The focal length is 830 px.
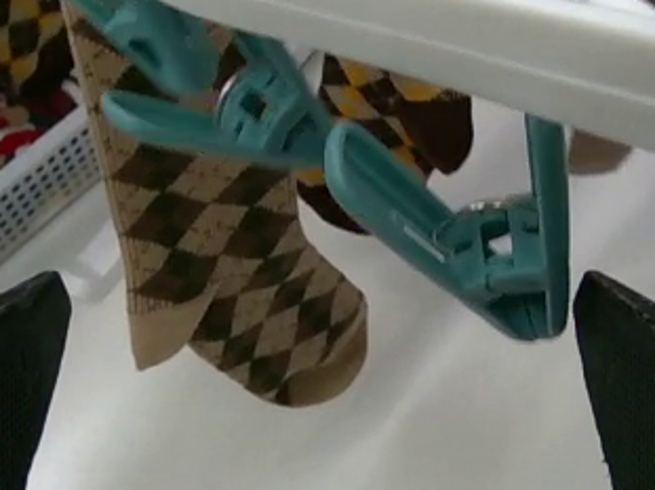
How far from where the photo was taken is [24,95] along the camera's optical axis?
61.1 cm

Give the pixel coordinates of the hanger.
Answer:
(508, 55)

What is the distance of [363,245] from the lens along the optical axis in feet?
1.970

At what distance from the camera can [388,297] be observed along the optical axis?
0.573 meters

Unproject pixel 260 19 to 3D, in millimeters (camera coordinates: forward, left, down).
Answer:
(119, 10, -33)

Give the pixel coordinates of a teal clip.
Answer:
(445,234)

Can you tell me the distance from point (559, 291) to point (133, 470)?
0.451 metres

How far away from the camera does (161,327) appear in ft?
1.086

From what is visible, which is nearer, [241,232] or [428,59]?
[428,59]

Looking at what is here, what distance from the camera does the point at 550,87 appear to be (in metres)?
0.099

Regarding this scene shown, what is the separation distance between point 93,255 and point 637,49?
579 millimetres

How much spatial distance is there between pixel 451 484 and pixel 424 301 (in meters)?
0.124

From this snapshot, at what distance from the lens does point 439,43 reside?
0.103 metres

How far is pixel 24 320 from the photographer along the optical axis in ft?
0.427

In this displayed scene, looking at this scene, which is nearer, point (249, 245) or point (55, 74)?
point (249, 245)

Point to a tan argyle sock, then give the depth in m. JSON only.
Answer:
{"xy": [224, 276], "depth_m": 0.345}

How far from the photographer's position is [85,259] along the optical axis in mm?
628

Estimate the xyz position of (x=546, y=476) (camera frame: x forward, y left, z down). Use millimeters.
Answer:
(494, -129, 135)

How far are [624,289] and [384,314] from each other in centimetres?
43.3

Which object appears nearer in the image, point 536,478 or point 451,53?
point 451,53
